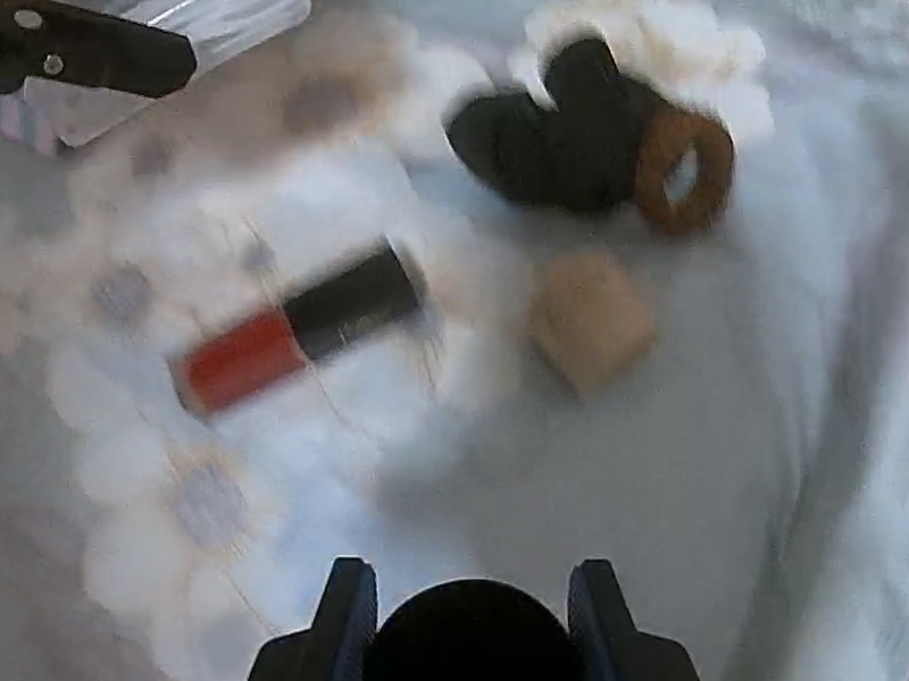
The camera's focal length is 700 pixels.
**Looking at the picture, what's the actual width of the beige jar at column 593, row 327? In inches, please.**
Around 1.6 in across.

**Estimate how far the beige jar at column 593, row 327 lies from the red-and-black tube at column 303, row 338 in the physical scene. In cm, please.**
Somewhere around 9.1 cm.

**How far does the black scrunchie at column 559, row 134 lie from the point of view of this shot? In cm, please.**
About 22.0 cm from the camera.

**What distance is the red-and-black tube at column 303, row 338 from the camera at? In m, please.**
0.219 m, roughly.

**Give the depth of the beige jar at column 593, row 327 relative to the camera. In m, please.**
The depth is 0.212 m.

